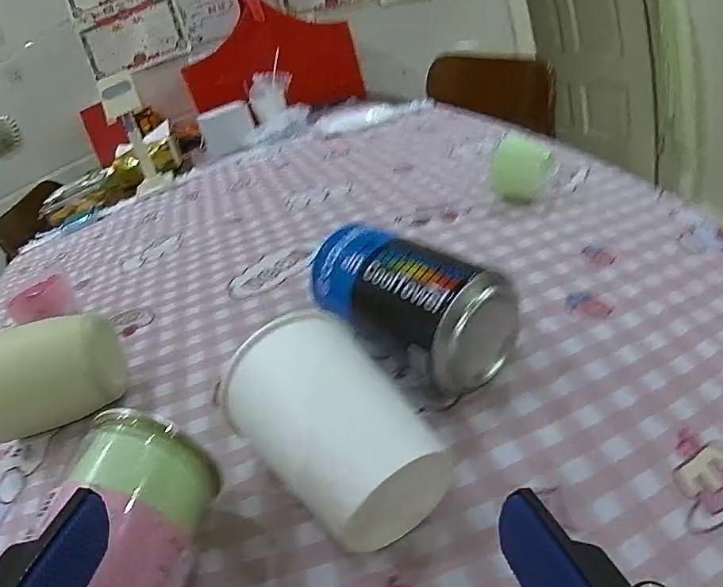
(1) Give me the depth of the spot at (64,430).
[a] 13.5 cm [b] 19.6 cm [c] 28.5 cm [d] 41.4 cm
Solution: c
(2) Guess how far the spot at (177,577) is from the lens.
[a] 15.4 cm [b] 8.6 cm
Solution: a
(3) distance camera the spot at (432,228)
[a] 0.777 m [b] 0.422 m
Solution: b
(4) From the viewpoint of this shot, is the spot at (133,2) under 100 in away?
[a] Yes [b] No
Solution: a
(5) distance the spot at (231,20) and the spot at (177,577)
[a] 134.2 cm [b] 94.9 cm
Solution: a
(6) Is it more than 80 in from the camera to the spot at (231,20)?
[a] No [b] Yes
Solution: a
